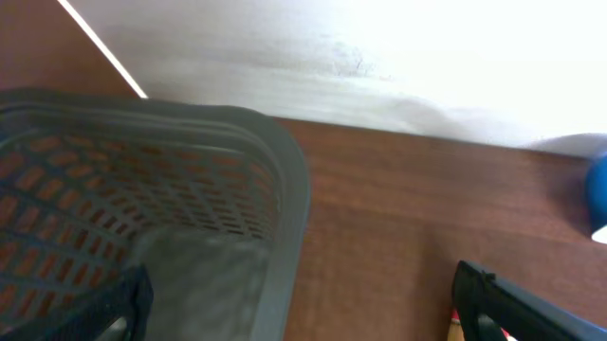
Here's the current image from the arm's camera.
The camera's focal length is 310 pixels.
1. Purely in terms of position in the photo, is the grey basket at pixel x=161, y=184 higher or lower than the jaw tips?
higher
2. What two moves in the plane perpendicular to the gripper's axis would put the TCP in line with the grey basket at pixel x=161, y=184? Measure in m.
left 0.152 m, down 0.085 m
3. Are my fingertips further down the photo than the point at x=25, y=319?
no
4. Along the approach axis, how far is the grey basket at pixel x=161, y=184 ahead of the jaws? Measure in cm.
21.8 cm
